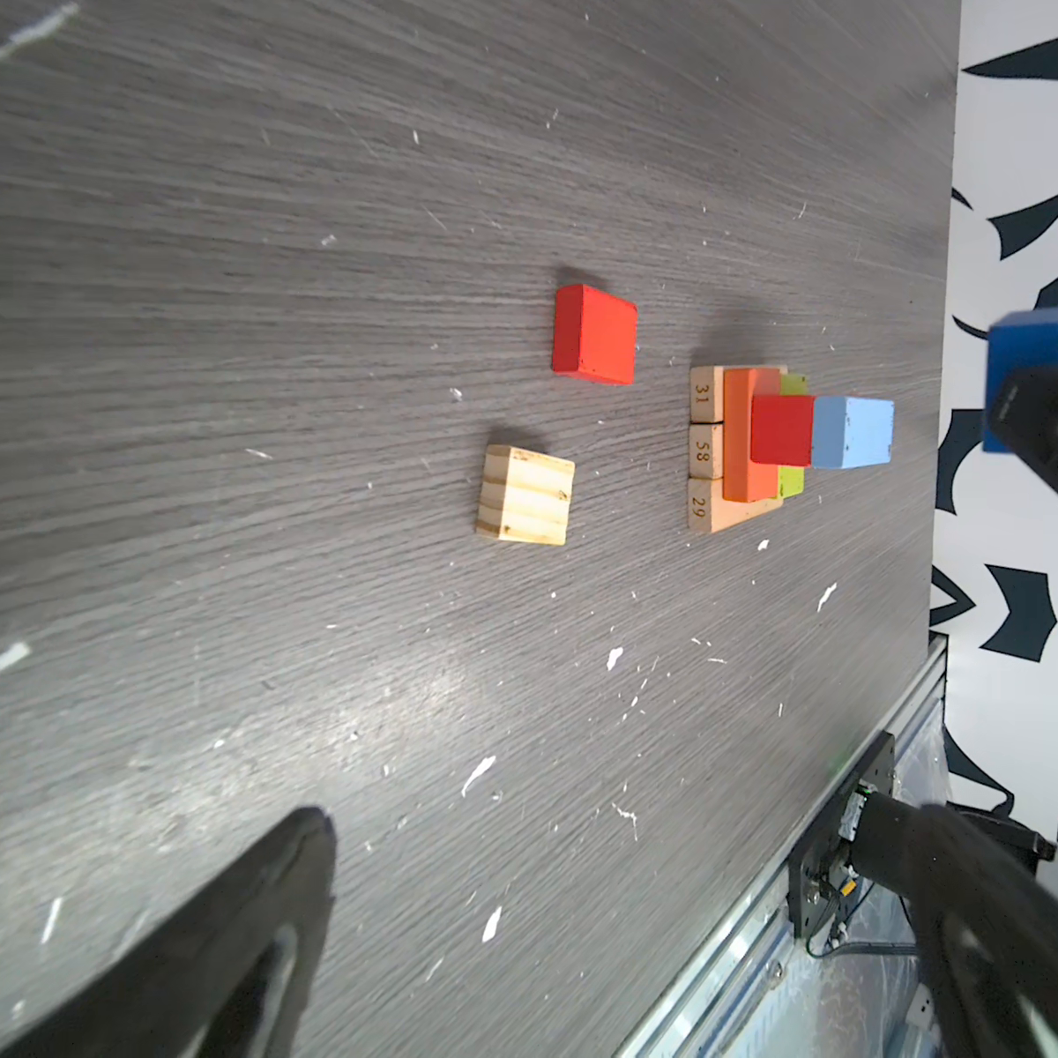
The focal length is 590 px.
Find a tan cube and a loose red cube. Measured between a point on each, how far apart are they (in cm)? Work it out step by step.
Tan cube: at (526, 495), depth ≈ 20.1 cm
Loose red cube: at (594, 333), depth ≈ 21.5 cm
Offset in the image plane ≈ 6.0 cm
Depth offset = 21.5 - 20.1 = 1.4 cm
Total distance = √(offset in the image plane² + depth offset²) = √(6.0² + 1.4²) = 6.2 cm
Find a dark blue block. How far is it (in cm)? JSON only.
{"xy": [1009, 353], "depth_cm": 13.9}
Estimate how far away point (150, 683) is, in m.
0.138
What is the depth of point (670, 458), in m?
0.281
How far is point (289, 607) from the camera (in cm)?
16.0
